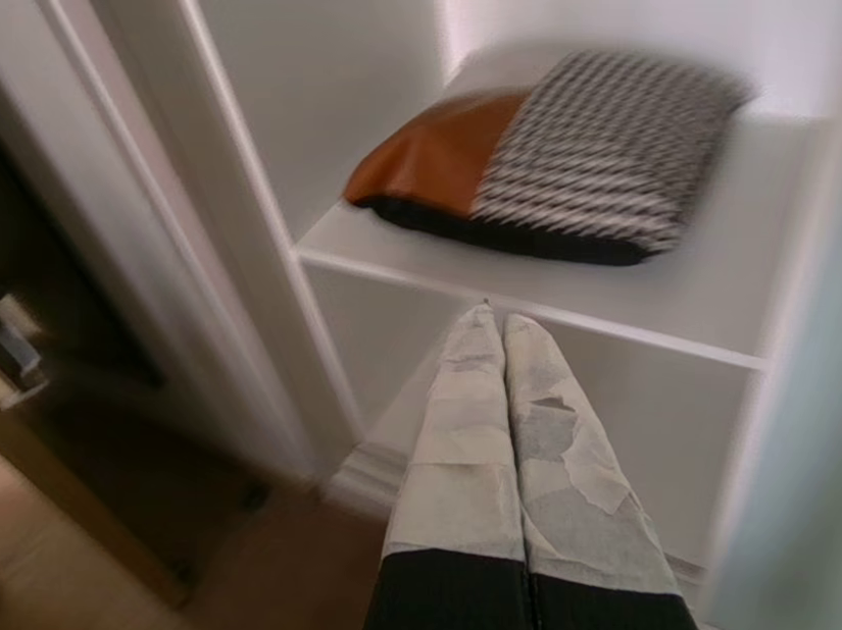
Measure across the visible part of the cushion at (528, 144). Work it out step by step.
Actual size ≈ 35.0 cm
Endpoints: (407, 124), (706, 175)
Apparent size = √((706 − 407)² + (175 − 124)²) = 303 px
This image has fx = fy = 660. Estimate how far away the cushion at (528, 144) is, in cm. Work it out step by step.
Depth = focal length × actual size ÷ apparent size = 660 × 35.0 ÷ 303 = 76.2 cm
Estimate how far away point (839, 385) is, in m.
0.486
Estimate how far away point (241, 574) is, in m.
1.167
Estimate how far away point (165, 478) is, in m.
1.320
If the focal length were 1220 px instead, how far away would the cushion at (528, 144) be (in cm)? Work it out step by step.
Depth = focal length × actual size ÷ apparent size = 1220 × 35.0 ÷ 303 = 140.9 cm
